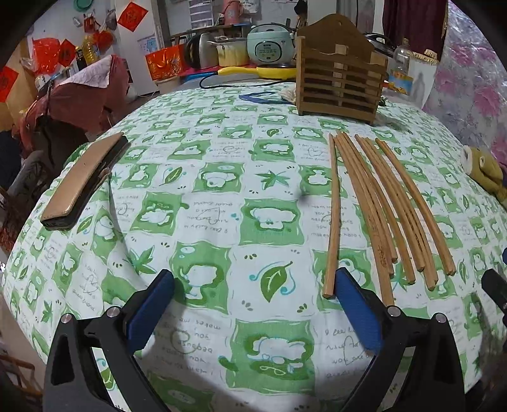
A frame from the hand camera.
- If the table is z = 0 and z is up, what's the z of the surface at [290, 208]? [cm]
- 0.0 cm
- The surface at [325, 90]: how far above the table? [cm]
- 4.7 cm
